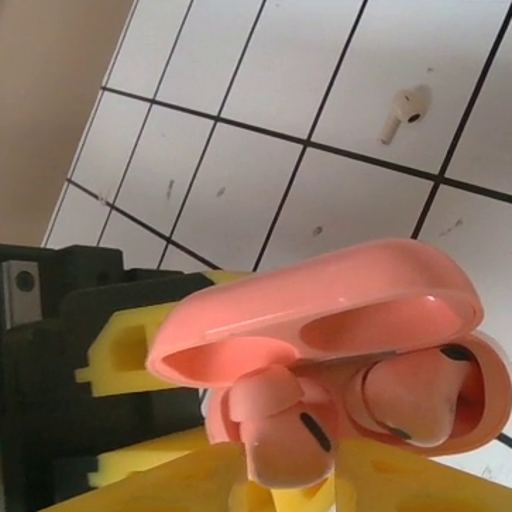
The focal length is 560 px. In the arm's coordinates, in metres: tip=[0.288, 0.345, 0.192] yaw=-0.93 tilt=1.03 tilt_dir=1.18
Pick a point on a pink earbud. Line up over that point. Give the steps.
Pink earbud: pixel (401, 397)
Going straight down, the gripper lands at: (332, 467)
Error right in the picture ≈ 0.008 m
Error up in the picture ≈ 0.014 m
Picture right, in the arm's axes = (cos(yaw), sin(yaw)) = (cos(-0.93), sin(-0.93)) = (0.598, -0.802)
Picture up, in the arm's axes = (-sin(yaw), cos(yaw)) = (0.802, 0.598)
Move = error right × picture right + error up × picture up = 0.008 × (0.598, -0.802) + 0.014 × (0.802, 0.598) = (0.016, 0.002) m
New position = tip + move = (0.288, 0.345) + (0.016, 0.002) = (0.304, 0.347) m
Distance to move = √(0.016² + 0.002²) = 0.016 m
Lined up before the move (within 0.02 m)? 0.016 < 0.02, so yes
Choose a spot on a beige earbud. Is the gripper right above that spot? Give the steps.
Beige earbud: pixel (411, 102)
Going straight down, the gripper lands at: (332, 467)
Error right in the picture ≈ -0.047 m (as if seen from straight overhead; perspective puts the point's pixel right of the landing spot)
Error up in the picture ≈ 0.187 m
Picture right, in the arm's axes = (cos(yaw), sin(yaw)) = (cos(-0.93), sin(-0.93)) = (0.598, -0.802)
Picture up, in the arm's axes = (-sin(yaw), cos(yaw)) = (0.802, 0.598)
Move = error right × picture right + error up × picture up = -0.047 × (0.598, -0.802) + 0.187 × (0.802, 0.598) = (0.122, 0.150) m
New position = tip + move = (0.288, 0.345) + (0.122, 0.150) = (0.410, 0.495) m
Distance to move = √(0.122² + 0.150²) = 0.193 m
Lined up (within 0.02 m)? 0.193 ≥ 0.02, so no
